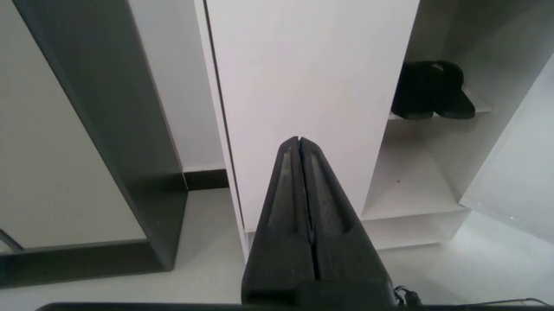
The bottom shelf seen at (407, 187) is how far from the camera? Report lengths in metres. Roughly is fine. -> 0.66 metres
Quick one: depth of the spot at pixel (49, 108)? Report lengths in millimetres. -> 372 millimetres
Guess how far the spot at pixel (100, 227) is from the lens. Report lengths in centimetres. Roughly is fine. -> 53 centimetres
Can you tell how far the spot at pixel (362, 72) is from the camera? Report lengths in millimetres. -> 385 millimetres
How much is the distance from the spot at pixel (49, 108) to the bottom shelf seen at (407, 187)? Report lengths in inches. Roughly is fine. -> 27 inches
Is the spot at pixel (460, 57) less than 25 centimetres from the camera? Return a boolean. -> false
